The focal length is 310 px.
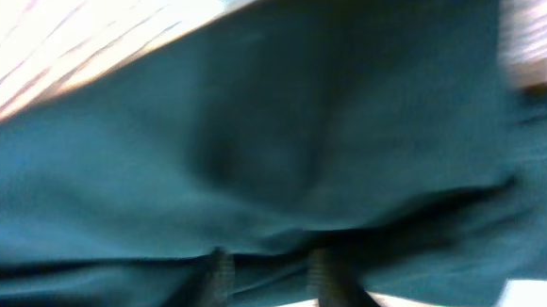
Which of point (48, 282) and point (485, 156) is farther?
point (48, 282)

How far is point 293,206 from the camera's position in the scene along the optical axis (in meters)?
0.135

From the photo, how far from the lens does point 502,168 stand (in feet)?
0.385

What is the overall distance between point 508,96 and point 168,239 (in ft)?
0.511

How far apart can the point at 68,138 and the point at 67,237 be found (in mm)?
60

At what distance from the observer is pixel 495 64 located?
0.317 ft

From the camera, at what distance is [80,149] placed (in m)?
0.125

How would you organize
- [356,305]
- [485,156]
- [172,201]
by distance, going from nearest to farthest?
1. [356,305]
2. [485,156]
3. [172,201]

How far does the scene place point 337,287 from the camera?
7.4 centimetres

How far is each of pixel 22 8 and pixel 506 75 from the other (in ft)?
0.528

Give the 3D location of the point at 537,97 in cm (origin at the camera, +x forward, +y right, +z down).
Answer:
(10.4, 9.0, -1.9)

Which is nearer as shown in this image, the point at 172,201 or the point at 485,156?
the point at 485,156

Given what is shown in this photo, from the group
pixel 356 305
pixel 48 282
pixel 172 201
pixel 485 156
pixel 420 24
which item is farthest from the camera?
pixel 48 282

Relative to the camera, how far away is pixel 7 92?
122mm

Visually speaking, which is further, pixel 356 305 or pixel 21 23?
pixel 21 23

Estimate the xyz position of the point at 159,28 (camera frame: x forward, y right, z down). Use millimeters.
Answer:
(100, -38, -41)

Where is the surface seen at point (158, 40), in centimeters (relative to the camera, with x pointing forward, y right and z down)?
(10.2, -3.9, -3.9)

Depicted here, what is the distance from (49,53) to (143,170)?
55 millimetres

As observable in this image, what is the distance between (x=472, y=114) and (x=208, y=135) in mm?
95

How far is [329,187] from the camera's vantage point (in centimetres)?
13.1

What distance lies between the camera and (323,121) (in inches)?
4.48

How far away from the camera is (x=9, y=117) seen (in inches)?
4.97
